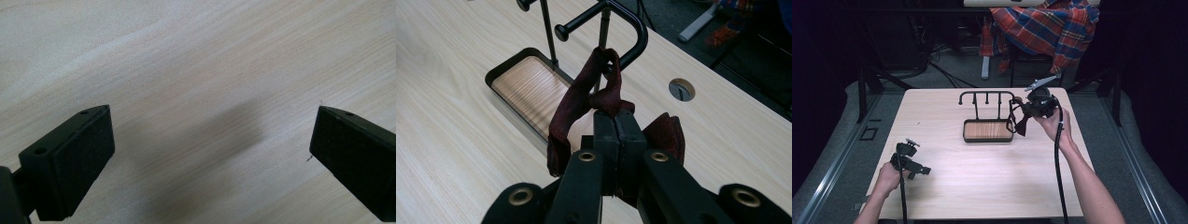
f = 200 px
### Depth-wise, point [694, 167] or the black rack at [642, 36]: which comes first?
black rack at [642, 36]

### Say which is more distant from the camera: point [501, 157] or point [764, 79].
point [764, 79]

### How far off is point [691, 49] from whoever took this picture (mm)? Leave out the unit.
1336

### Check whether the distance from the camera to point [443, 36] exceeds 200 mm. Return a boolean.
True

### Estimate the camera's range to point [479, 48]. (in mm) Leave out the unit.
369

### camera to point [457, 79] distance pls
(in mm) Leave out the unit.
336

